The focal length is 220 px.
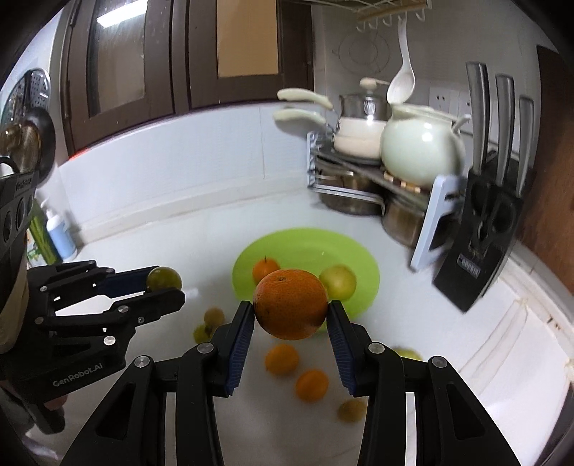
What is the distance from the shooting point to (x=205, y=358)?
70mm

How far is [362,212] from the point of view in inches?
19.03

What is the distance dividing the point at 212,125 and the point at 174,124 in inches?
3.75

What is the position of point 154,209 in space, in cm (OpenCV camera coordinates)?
(-35.8, -9.7, 49.7)

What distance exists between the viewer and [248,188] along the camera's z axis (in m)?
0.570

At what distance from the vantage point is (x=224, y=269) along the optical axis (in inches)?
14.14

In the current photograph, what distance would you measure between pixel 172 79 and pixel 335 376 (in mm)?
710

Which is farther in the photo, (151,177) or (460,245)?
(151,177)

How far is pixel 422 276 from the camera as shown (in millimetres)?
326

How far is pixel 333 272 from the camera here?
27.6 cm

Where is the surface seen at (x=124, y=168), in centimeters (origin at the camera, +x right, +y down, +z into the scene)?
(-42.0, -19.8, 41.8)

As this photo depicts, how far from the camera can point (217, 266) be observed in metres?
0.365

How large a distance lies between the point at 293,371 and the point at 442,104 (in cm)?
57.7

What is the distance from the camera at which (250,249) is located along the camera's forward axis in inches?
14.59

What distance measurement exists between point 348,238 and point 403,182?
5.49 inches

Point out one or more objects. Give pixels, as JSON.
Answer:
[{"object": "blue-and-white bottle", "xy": [59, 232]}]

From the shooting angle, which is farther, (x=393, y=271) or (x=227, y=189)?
(x=227, y=189)

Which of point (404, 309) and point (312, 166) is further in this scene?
point (312, 166)
